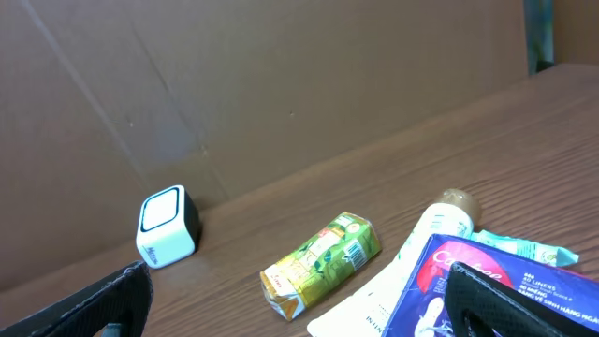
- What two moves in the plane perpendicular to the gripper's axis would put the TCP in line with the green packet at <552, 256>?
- right by 199 mm, down by 89 mm
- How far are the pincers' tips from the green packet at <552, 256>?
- 246 mm
